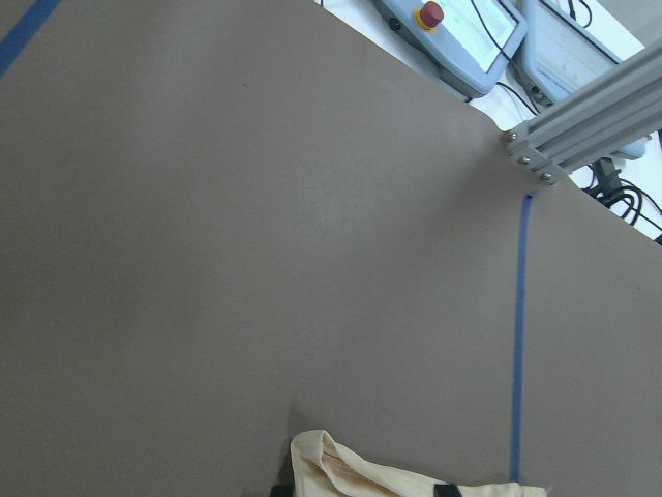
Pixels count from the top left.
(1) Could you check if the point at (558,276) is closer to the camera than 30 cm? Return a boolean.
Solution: False
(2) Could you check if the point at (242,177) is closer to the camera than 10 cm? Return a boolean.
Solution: False
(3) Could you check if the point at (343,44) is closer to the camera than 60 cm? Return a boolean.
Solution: True
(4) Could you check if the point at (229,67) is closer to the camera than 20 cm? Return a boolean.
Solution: False
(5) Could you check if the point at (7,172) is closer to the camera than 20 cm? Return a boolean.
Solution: False
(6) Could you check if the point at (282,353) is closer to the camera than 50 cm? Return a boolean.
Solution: True
